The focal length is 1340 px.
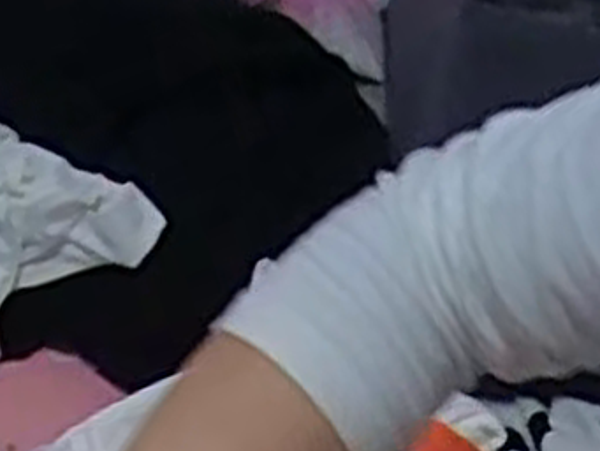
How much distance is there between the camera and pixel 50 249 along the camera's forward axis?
2.560 feet

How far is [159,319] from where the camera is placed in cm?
81.0

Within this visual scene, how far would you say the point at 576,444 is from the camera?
2.406ft

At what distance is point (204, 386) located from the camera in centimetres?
41.8

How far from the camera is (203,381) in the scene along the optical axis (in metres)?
0.42

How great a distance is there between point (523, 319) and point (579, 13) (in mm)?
524

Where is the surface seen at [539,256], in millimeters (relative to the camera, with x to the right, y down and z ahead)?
(67, 8, 390)

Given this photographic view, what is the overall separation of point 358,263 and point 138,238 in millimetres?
354

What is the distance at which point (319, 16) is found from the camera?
985 millimetres

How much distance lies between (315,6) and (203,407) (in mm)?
617

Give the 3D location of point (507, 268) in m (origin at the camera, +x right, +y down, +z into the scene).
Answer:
(0.061, 0.012, 0.404)

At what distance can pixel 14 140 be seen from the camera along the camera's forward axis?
814mm

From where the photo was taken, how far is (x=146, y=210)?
760 mm

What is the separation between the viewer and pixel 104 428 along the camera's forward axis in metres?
0.72

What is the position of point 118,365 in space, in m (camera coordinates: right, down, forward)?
(-0.113, 0.087, 0.834)

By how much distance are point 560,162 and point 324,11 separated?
2.036 feet
